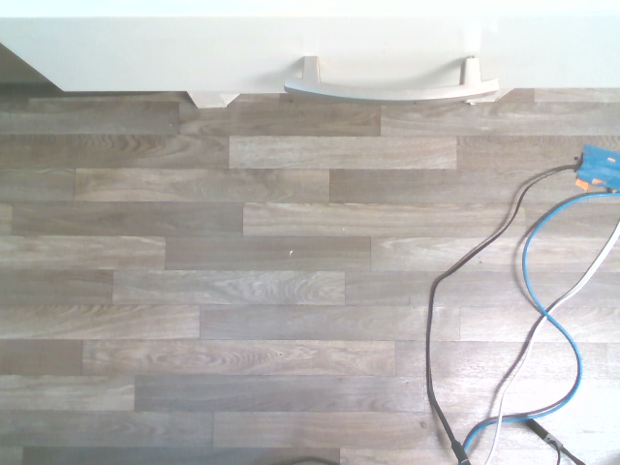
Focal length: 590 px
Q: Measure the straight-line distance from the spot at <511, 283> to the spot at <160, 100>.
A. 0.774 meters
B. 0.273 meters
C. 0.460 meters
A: A
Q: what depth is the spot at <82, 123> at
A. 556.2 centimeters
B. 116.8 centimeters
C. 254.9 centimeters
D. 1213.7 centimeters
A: B
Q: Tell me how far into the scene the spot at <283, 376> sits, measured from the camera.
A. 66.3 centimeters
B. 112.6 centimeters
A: B
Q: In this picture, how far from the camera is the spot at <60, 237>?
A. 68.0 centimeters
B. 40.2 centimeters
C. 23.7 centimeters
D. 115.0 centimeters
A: D
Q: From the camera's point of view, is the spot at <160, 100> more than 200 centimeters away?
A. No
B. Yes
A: A
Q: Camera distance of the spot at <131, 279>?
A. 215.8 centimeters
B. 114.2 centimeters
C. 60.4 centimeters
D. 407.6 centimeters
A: B
